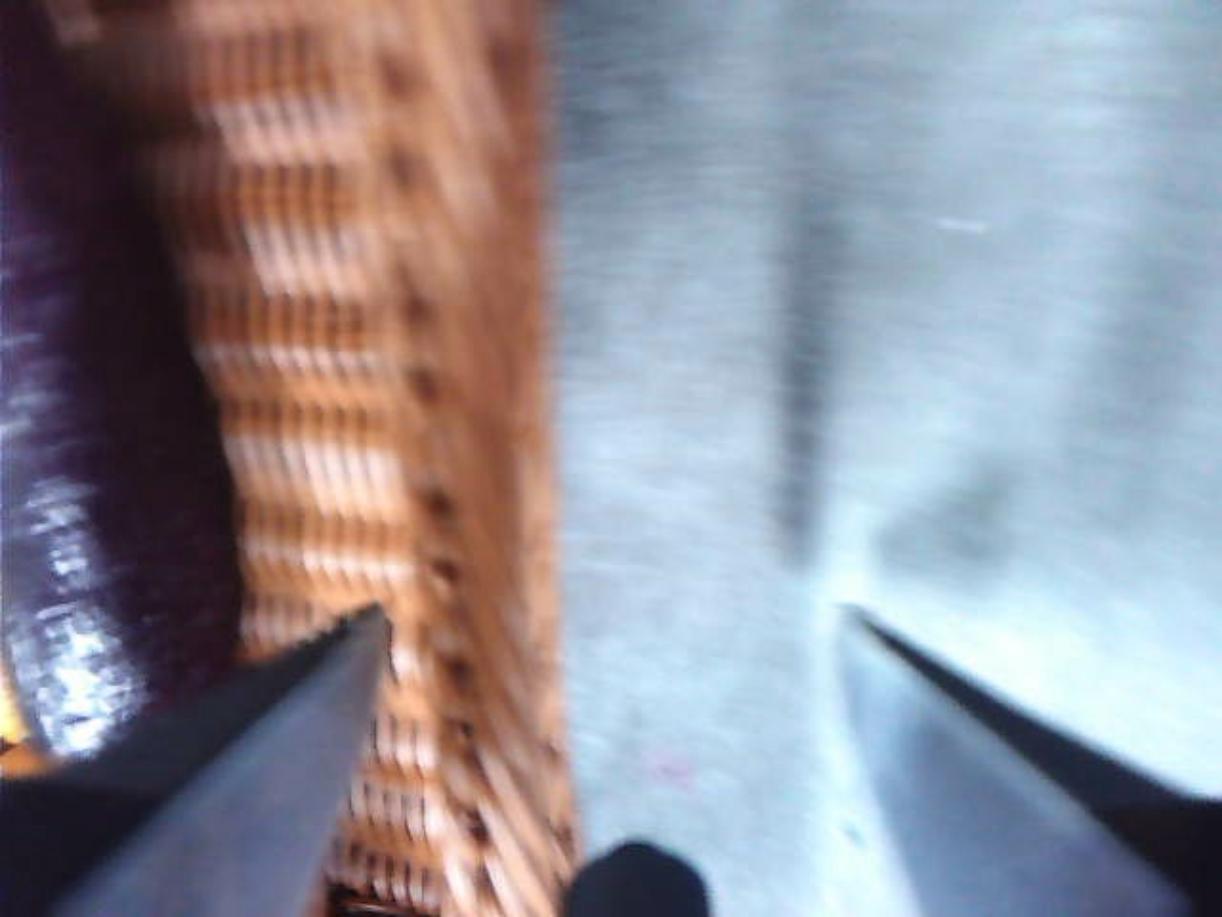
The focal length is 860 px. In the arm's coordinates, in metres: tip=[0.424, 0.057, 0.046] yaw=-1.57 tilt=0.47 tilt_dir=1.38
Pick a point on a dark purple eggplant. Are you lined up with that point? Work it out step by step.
Dark purple eggplant: at (121, 583)
Spot straight below the gripper: (689, 562)
Offset right in the picture ~ -0.078 m
Offset up in the picture ~ 0.001 m
Picture right, in the arm's axes = (cos(yaw), sin(yaw)) = (cos(-1.57), sin(-1.57)) = (0.001, -1.000)
Picture up, in the arm's axes = (-sin(yaw), cos(yaw)) = (1.000, 0.001)
Move = offset right * picture right + offset up * picture up = -0.078 * (0.001, -1.000) + 0.001 * (1.000, 0.001) = (0.001, 0.078) m
New position = tip + move = (0.424, 0.057) + (0.001, 0.078) = (0.425, 0.135) m
Distance to move = sqrt(0.001**2 + 0.078**2) = 0.078 m
Lined up (within 0.02 m)? 0.078 >= 0.02, so no
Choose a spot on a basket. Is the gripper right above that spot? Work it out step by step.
Basket: at (340, 151)
Spot straight below the gripper: (689, 562)
Offset right in the picture ~ -0.048 m
Offset up in the picture ~ 0.069 m
Picture right, in the arm's axes = (cos(yaw), sin(yaw)) = (cos(-1.57), sin(-1.57)) = (0.001, -1.000)
Picture up, in the arm's axes = (-sin(yaw), cos(yaw)) = (1.000, 0.001)
Move = offset right * picture right + offset up * picture up = -0.048 * (0.001, -1.000) + 0.069 * (1.000, 0.001) = (0.069, 0.048) m
New position = tip + move = (0.424, 0.057) + (0.069, 0.048) = (0.493, 0.105) m
Distance to move = sqrt(0.069**2 + 0.048**2) = 0.084 m
Lined up (within 0.02 m)? 0.084 >= 0.02, so no
